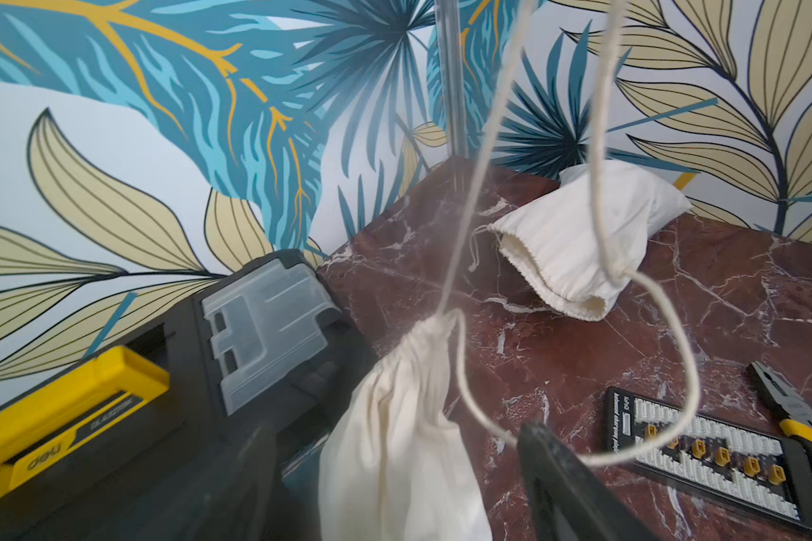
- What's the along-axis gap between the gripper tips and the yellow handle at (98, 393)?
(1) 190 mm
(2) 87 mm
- (2) 87 mm
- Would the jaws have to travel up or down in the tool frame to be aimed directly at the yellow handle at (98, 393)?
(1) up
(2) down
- (2) down
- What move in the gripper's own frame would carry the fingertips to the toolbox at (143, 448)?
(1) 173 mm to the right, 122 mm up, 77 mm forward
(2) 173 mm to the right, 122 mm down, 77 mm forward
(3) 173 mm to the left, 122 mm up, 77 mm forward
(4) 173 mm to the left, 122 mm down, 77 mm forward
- (4) 173 mm to the left, 122 mm down, 77 mm forward
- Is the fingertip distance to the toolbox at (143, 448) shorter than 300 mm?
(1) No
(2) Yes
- (2) Yes
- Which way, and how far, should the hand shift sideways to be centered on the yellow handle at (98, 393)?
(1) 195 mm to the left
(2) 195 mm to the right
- (1) 195 mm to the left
